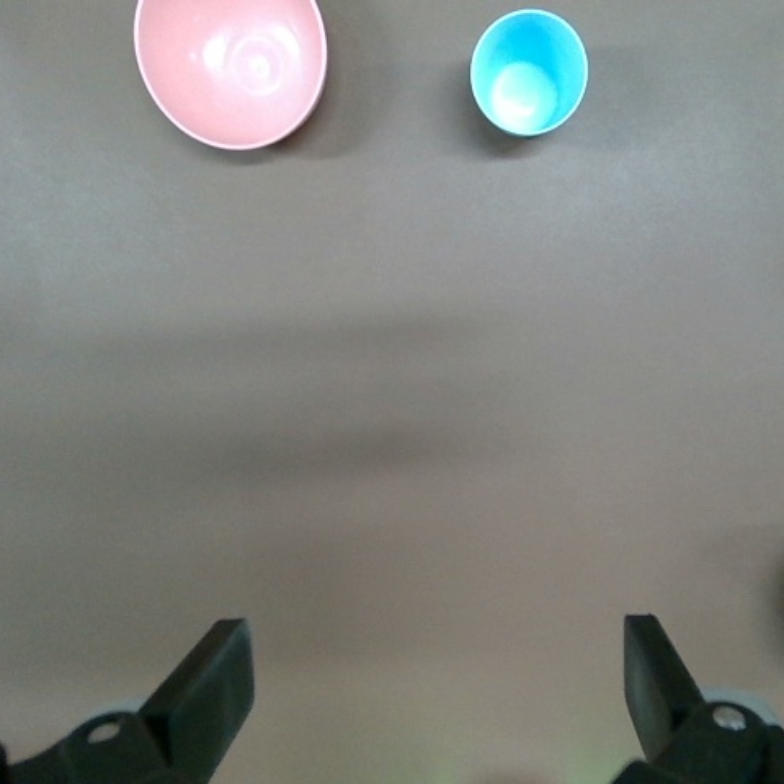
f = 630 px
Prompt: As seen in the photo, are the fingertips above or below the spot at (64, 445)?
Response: below

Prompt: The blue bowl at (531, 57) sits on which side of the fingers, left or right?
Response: right

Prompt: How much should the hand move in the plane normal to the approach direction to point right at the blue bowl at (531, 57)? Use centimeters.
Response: 5.1 centimeters right / 27.4 centimeters up

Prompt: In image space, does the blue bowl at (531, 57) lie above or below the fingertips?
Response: above

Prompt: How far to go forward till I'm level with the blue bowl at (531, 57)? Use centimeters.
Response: 34.0 centimeters

